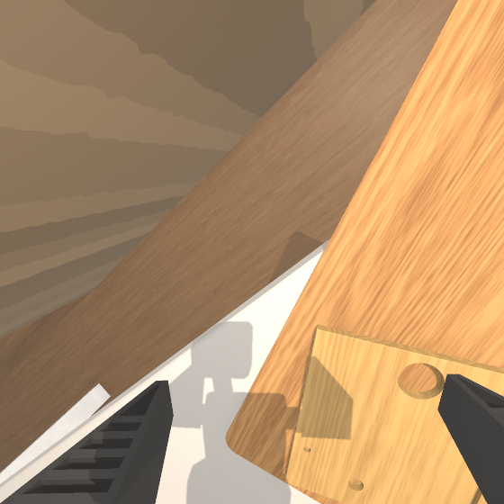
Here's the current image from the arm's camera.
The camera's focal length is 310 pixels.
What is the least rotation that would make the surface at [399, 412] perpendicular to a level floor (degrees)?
90 degrees

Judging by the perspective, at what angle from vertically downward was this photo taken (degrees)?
22 degrees

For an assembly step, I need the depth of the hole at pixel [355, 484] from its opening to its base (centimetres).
0.5 centimeters

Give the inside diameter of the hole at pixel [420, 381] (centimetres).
3.0 centimeters

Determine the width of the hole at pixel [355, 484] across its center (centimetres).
1.2 centimeters

